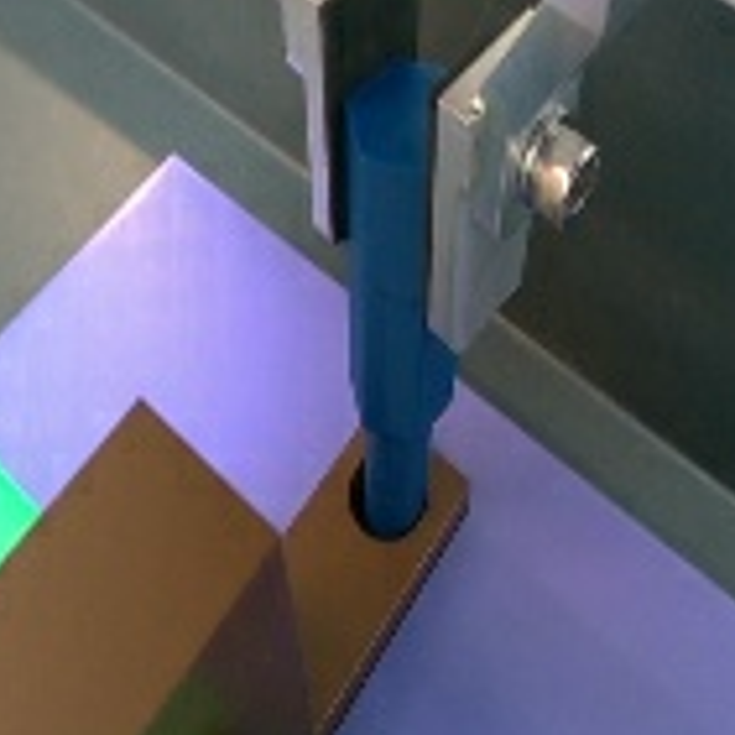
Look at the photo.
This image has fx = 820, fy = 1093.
(1) What's the camera's distance to point (x=586, y=80)? Tell me briefly.
Solution: 9.9 inches, roughly.
(2) How far away does point (x=367, y=664) sit from the point where this was shot? Tell me briefly.
Solution: Roughly 7.2 inches.
(3) What's the distance from my viewpoint to point (x=581, y=732)? Tell me briefly.
Solution: The depth is 7.2 inches.
(4) Now determine: point (x=200, y=278) or point (x=75, y=13), which is farther from the camera? Tell me briefly.
Solution: Point (x=75, y=13), I'd say.
